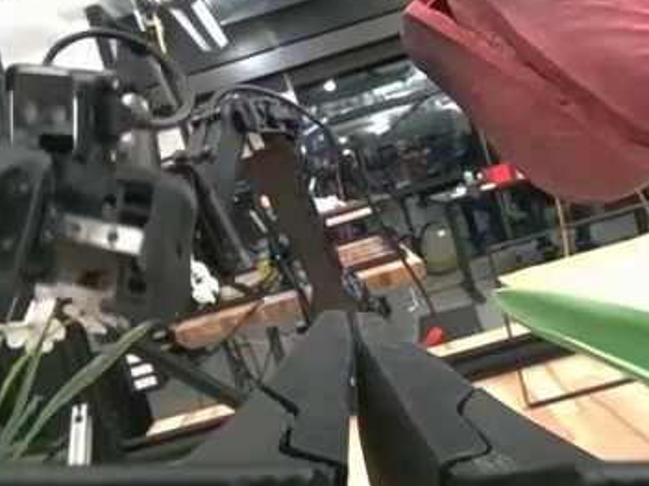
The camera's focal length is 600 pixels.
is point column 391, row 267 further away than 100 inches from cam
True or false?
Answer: False
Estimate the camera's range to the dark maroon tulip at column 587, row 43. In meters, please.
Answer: Approx. 0.073 meters
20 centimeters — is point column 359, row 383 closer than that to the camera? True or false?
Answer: True
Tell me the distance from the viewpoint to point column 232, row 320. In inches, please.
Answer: Approx. 68.5 inches
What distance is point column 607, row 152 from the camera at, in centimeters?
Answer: Approx. 7.9 centimeters
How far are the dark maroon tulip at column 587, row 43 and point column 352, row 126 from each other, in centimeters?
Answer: Approx. 455.0 centimeters
